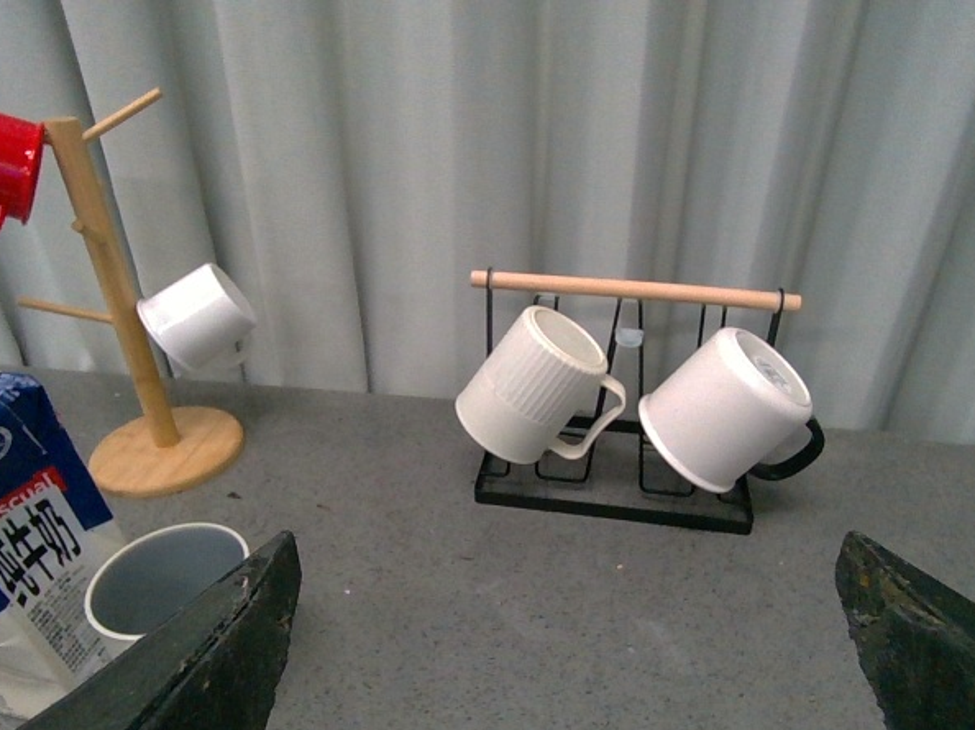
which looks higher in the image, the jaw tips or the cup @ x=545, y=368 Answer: The cup @ x=545, y=368
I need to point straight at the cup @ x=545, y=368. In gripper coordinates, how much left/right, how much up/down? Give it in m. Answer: 0.021 metres to the right and 0.138 metres down
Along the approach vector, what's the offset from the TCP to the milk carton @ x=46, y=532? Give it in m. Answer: Around 0.172 metres
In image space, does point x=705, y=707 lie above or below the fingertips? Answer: Below
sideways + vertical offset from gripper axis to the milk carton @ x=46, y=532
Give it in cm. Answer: 23.7 centimetres to the left and 15.0 centimetres down
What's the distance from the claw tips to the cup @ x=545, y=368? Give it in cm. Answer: Around 35.9 centimetres
